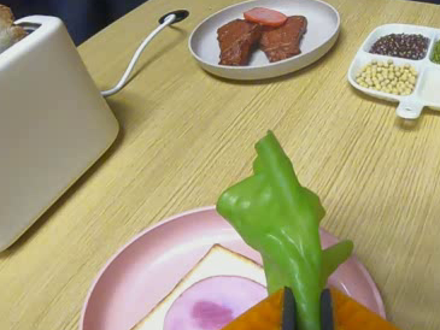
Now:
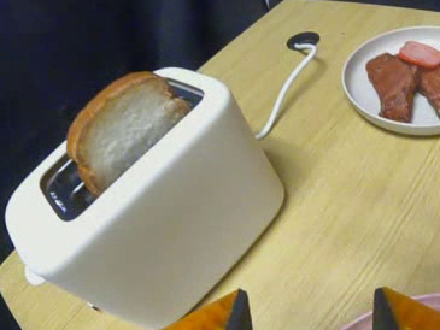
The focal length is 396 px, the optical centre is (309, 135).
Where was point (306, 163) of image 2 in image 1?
[147, 109]
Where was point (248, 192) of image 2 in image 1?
[80, 119]
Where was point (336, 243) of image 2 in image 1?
[156, 173]
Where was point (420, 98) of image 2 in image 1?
[258, 52]
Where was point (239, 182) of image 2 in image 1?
[70, 106]
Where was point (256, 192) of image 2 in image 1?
[88, 121]
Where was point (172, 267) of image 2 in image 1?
[2, 179]
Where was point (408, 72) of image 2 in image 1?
[248, 29]
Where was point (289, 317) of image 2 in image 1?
[104, 237]
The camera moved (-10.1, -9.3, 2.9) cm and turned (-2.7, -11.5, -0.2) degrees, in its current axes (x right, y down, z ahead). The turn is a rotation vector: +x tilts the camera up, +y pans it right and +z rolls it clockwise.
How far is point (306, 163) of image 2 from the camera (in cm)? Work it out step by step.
Same point in image 1: (147, 109)
Lens distortion: too large to triangulate
Depth by eye: about 44.9 cm
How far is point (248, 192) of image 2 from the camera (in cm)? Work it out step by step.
Same point in image 1: (80, 119)
Lens distortion: too large to triangulate
Depth by eye: about 34.0 cm
